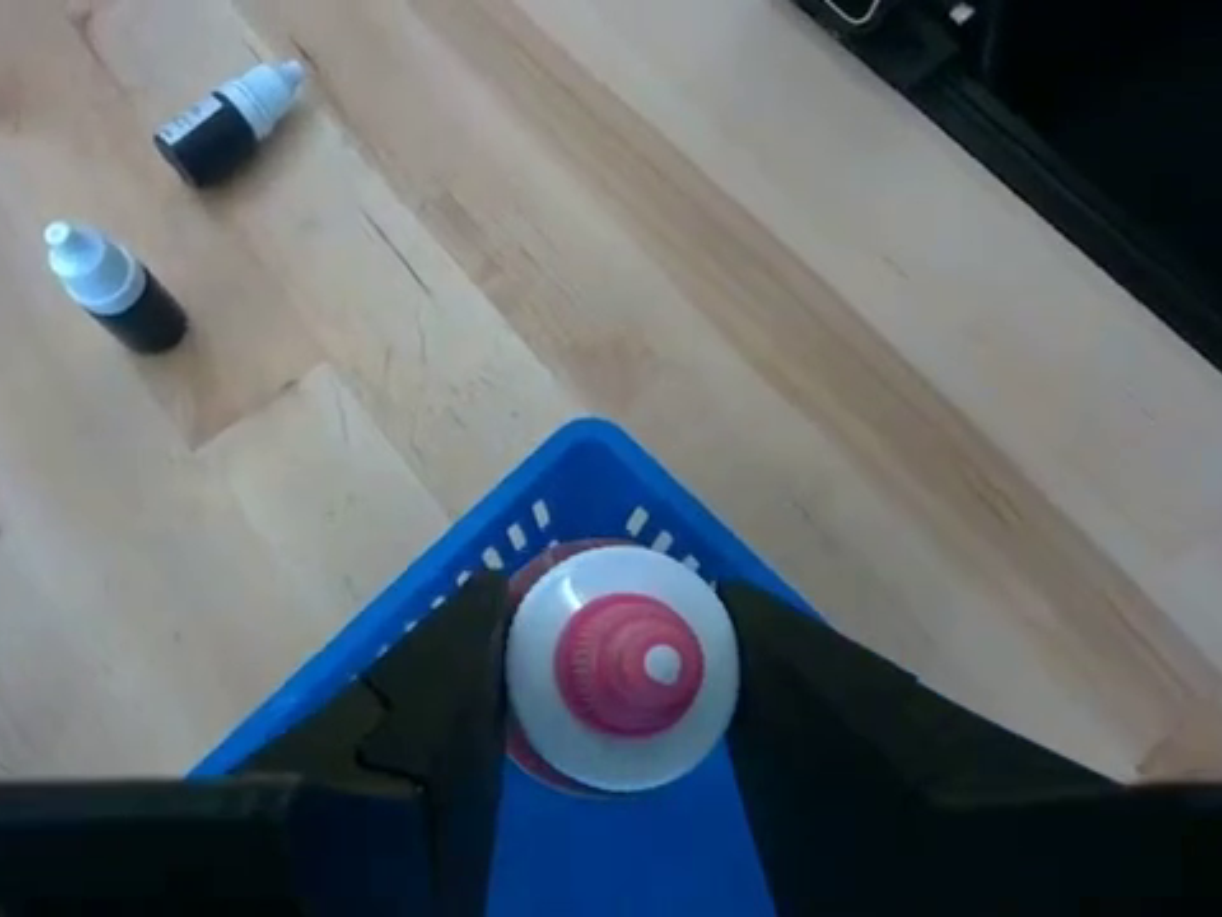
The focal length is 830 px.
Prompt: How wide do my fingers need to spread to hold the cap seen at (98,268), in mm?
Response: 17 millimeters

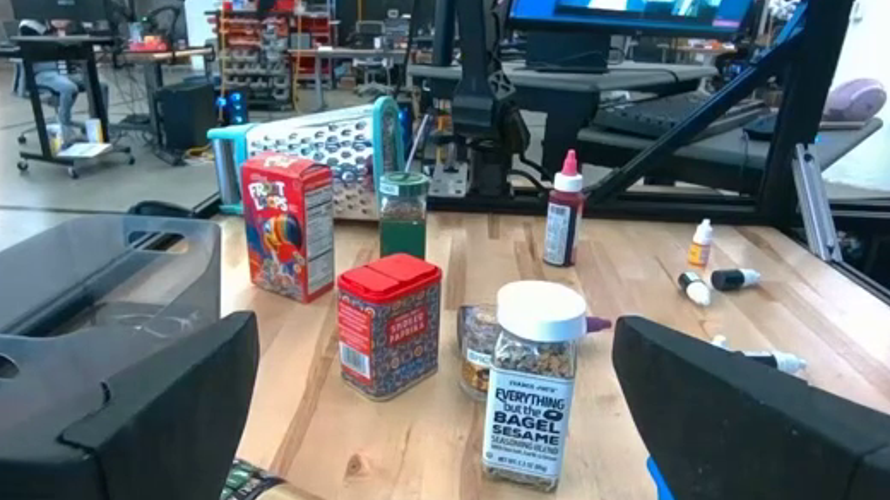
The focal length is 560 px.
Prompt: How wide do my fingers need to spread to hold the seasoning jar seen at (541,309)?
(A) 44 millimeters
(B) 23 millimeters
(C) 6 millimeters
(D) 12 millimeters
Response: (A) 44 millimeters

